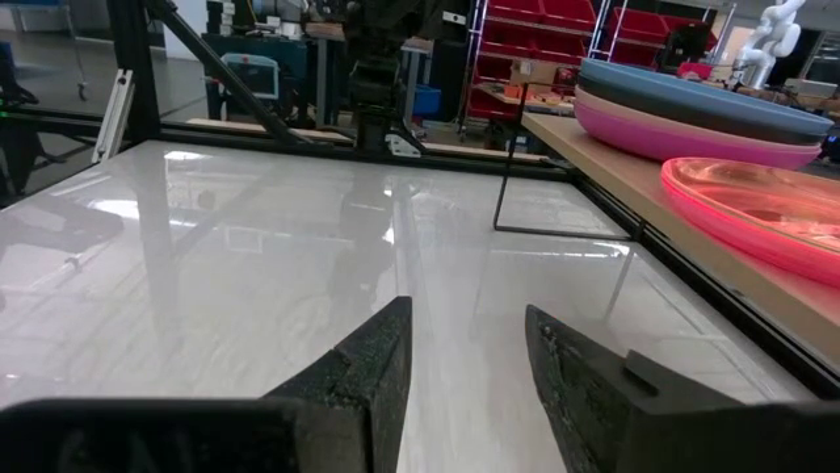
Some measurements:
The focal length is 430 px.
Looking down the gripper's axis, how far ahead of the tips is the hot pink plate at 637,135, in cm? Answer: 22.7 cm.
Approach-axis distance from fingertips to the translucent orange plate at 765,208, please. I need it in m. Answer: 0.145 m.
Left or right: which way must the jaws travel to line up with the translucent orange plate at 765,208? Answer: Right.
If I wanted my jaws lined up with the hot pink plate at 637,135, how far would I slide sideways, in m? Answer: Right by 0.150 m.
